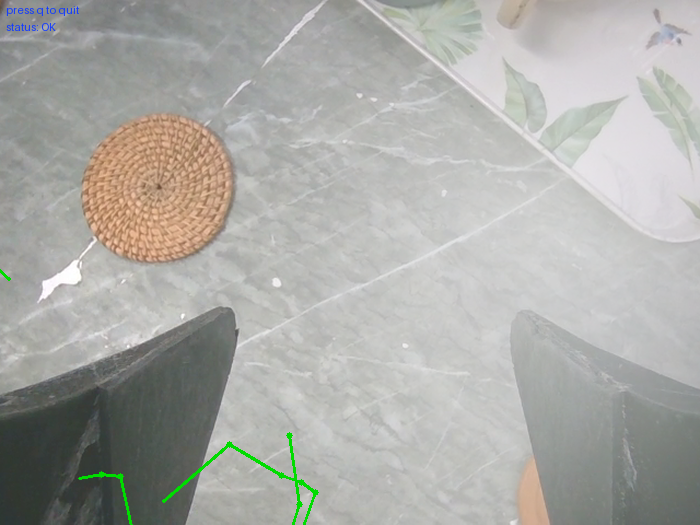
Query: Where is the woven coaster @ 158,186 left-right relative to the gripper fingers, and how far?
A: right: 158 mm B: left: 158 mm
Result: B
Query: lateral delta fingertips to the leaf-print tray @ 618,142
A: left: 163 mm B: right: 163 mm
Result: B
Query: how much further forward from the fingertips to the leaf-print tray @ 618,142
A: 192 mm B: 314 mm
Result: A
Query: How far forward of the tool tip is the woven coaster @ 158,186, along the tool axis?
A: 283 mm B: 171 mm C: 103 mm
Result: B
